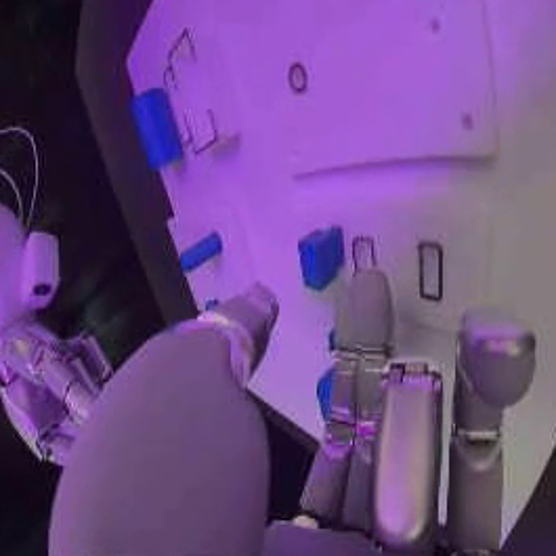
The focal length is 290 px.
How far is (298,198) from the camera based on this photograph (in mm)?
181

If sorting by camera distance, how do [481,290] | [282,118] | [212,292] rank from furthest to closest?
1. [212,292]
2. [282,118]
3. [481,290]

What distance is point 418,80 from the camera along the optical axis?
3.92 inches

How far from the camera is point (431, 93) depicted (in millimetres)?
98

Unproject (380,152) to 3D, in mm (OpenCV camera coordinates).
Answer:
(46, -48, 124)

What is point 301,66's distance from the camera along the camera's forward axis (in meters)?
0.138

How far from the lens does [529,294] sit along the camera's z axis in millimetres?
93

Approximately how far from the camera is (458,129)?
0.094 metres

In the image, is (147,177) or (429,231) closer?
(429,231)

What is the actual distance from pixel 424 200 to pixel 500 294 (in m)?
0.048

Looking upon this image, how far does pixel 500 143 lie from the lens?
88 mm

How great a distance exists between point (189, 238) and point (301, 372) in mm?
175

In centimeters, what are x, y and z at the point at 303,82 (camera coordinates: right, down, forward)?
(1.2, -8.4, 14.1)

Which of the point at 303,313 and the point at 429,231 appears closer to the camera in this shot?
the point at 429,231

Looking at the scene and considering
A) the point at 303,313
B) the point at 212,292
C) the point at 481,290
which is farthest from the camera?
the point at 212,292

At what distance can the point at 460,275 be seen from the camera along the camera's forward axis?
4.53 inches

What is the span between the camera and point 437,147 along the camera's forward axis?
10.3 cm

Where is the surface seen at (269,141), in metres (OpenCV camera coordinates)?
(-0.006, -0.071, 0.180)

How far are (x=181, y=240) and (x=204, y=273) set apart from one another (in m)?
0.053

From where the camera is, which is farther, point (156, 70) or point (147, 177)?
point (147, 177)

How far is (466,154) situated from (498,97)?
0.023 metres

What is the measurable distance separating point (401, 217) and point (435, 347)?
59mm

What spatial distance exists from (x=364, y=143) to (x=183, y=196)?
234 mm
